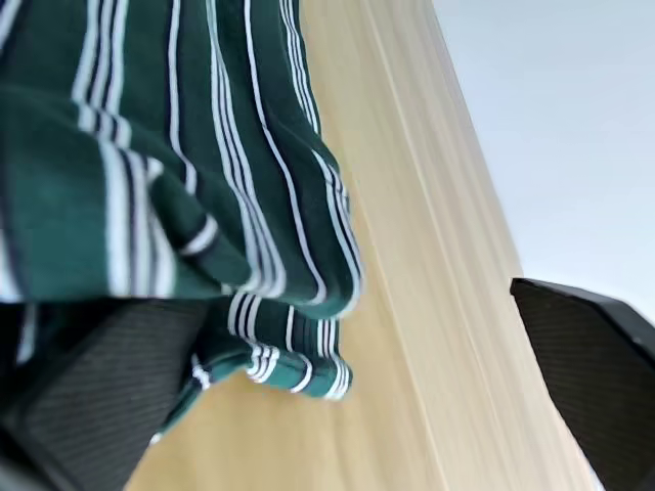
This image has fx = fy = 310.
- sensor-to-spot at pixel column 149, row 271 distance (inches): 2.4
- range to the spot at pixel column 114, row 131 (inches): 3.1
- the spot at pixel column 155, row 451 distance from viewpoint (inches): 3.4
